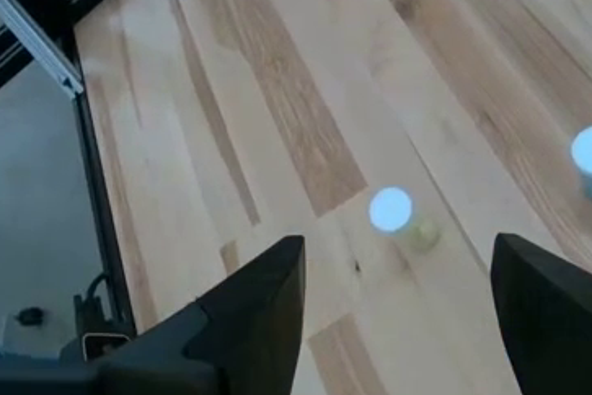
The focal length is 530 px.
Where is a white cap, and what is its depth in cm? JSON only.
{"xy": [388, 204], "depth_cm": 31.1}
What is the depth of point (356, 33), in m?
0.446
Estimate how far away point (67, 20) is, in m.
0.646
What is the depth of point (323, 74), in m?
0.446
